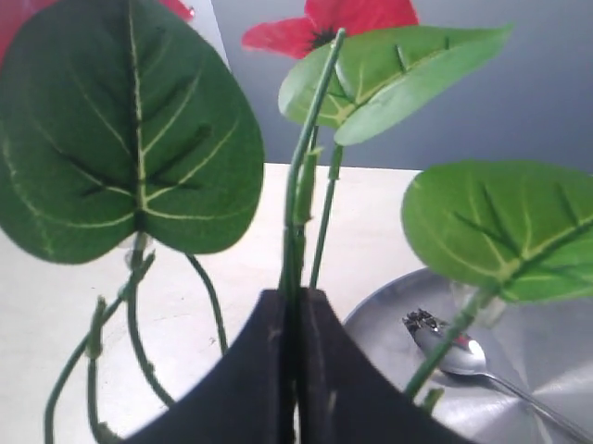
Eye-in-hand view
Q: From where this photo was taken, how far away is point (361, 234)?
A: 50.0 centimeters.
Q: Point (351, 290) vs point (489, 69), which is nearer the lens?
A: Point (351, 290).
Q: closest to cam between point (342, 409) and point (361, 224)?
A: Point (342, 409).
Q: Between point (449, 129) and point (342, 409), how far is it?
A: 81.5 centimeters.
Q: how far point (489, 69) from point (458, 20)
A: 9.3 centimeters.
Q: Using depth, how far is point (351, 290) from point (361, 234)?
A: 9.4 centimeters.
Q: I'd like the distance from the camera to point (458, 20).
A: 72.7 centimeters.
